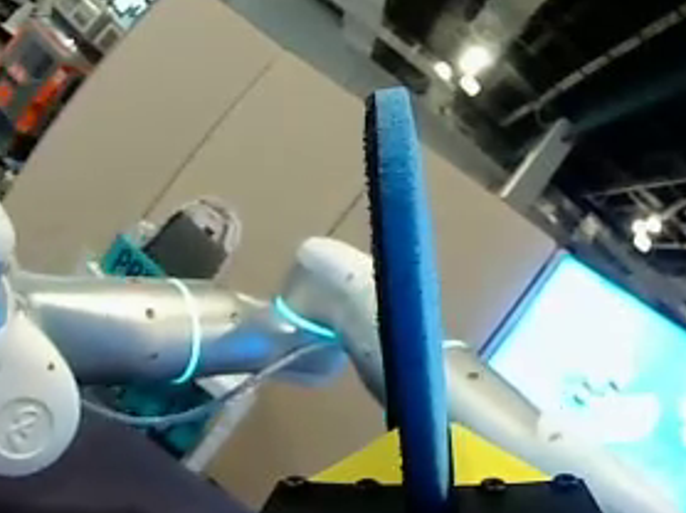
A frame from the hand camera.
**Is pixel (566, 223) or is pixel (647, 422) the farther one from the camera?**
Pixel (566, 223)

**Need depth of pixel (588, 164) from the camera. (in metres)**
Approximately 7.12 m

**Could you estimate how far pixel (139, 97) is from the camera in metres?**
Approximately 2.36 m

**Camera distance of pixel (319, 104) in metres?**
Approximately 2.29 m

